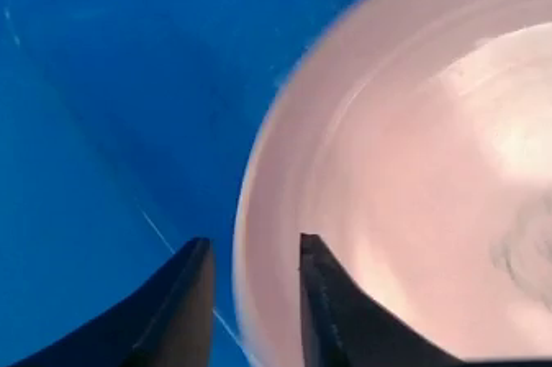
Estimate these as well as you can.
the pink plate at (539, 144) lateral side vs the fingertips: right
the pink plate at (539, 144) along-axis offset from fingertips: 2in
